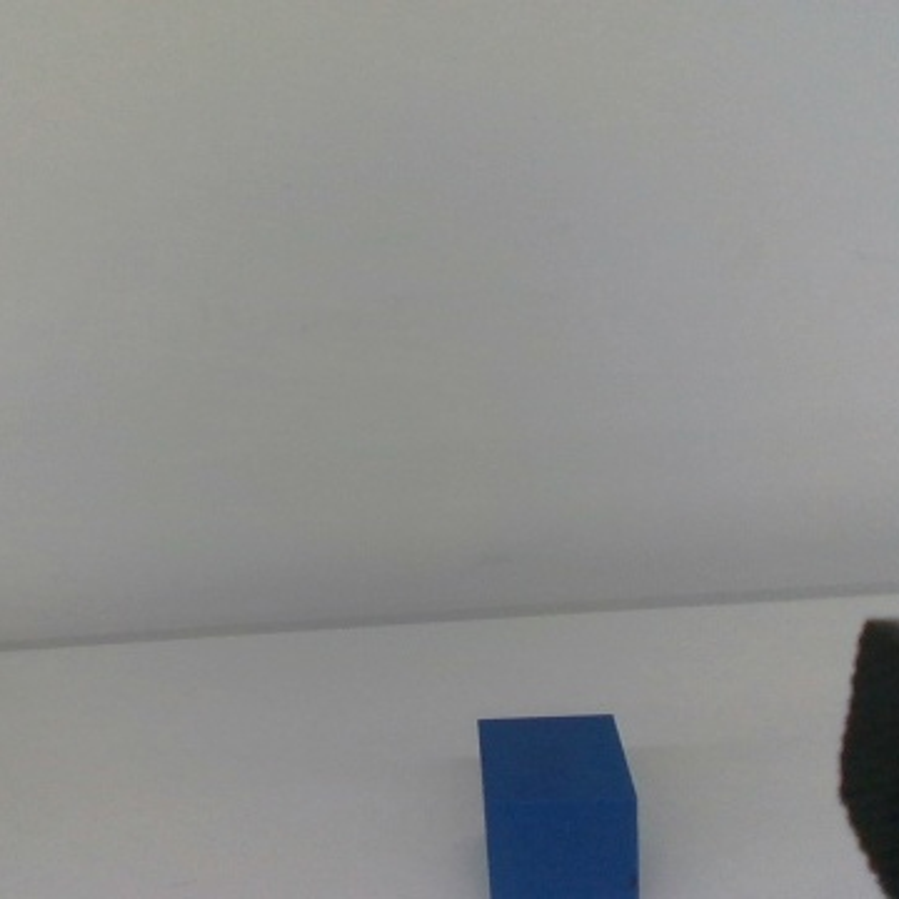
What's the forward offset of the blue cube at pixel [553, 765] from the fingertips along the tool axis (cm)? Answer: 21.7 centimeters.
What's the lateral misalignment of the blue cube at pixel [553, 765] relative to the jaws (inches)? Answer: 2.5 inches to the right.
